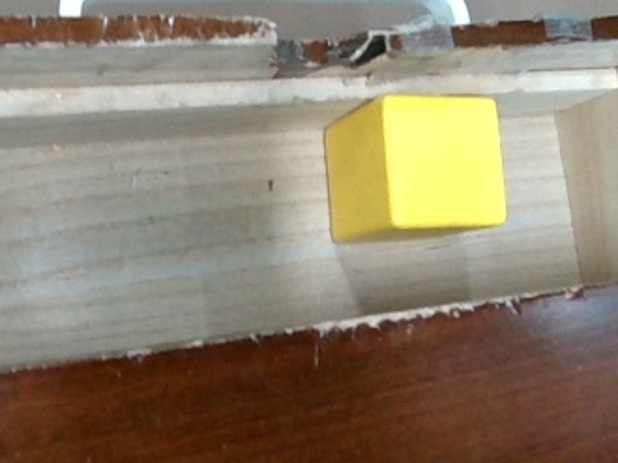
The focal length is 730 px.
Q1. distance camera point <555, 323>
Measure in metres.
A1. Approximately 0.246 metres.

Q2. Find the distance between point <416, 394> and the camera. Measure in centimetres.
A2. Approximately 22.0 centimetres.

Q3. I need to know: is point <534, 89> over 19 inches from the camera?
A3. Nope.

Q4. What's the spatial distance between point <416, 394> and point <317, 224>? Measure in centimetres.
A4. Approximately 10.5 centimetres.

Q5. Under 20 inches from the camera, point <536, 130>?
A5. Yep.

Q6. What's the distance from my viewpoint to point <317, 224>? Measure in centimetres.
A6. Approximately 30.7 centimetres.

